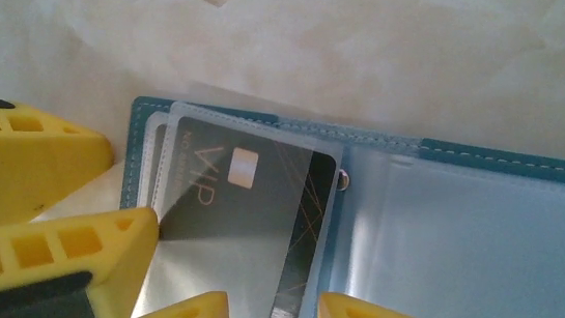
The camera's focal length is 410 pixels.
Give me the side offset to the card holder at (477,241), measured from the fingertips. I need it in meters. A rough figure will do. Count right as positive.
0.05
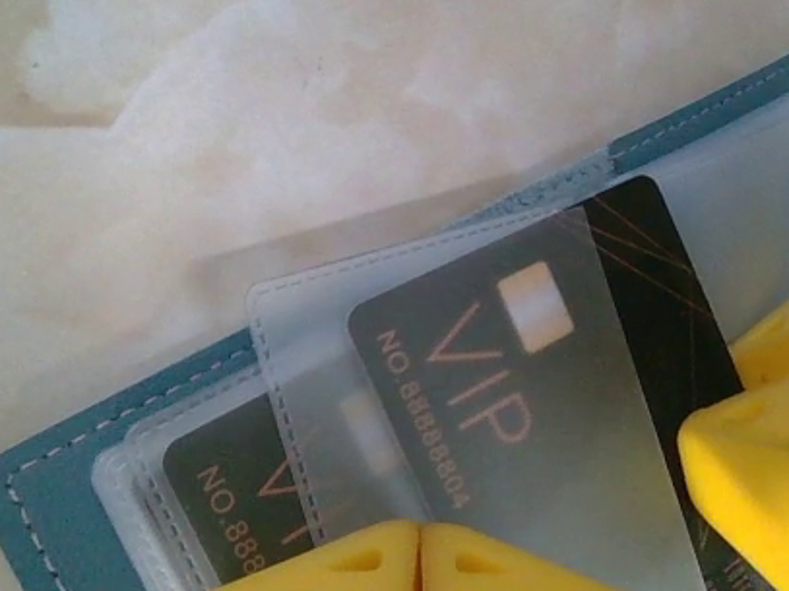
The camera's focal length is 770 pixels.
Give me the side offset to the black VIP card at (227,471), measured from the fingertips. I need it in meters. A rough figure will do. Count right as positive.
-0.02
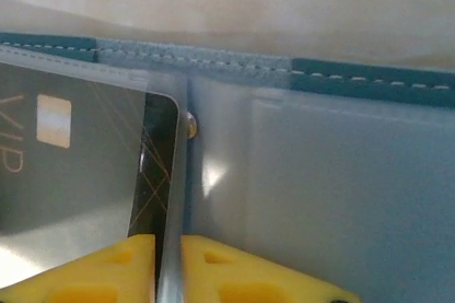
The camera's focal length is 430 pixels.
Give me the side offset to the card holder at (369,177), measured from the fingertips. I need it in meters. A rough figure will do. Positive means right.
0.04
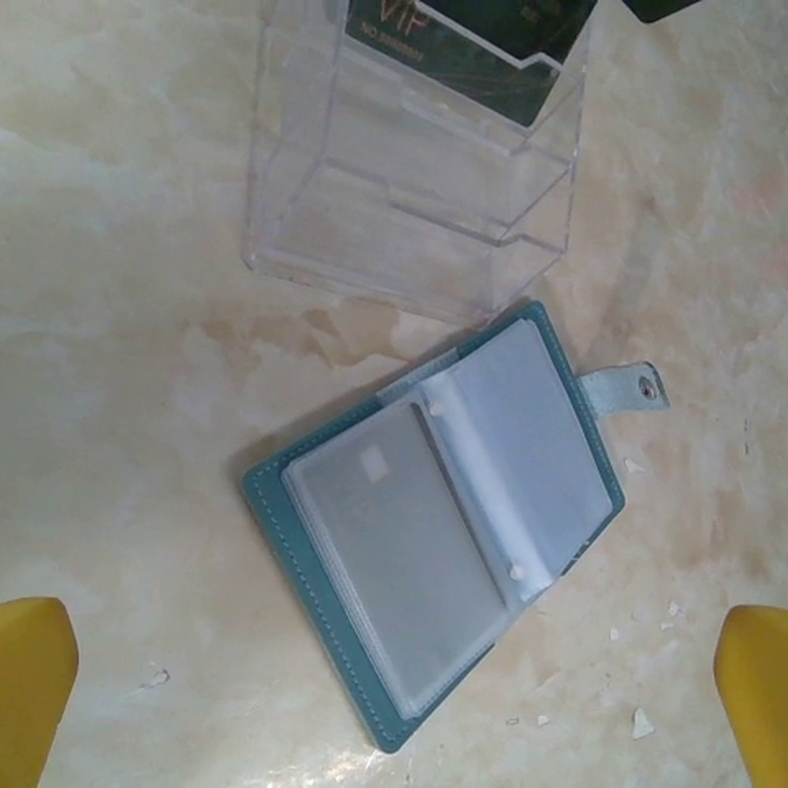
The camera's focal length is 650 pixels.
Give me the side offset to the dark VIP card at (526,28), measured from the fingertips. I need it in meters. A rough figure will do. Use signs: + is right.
0.05
